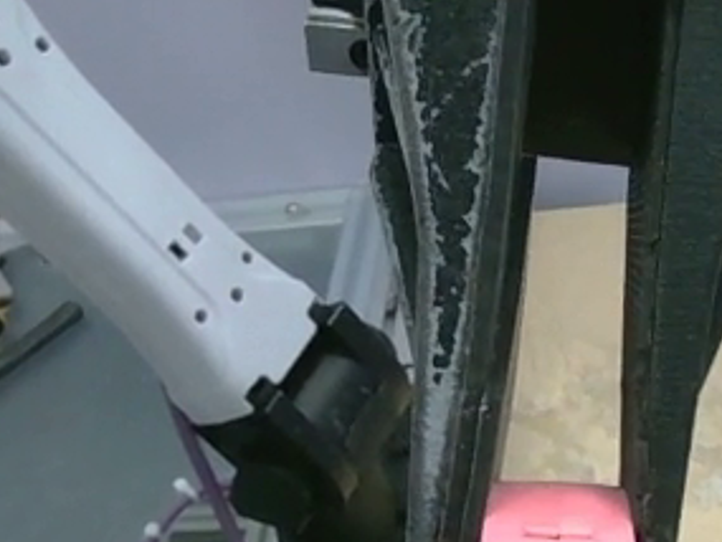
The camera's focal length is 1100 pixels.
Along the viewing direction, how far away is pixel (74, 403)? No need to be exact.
72 cm
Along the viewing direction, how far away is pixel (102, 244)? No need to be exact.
44 cm
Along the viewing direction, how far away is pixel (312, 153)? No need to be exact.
79 cm
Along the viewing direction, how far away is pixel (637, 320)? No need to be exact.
12 cm
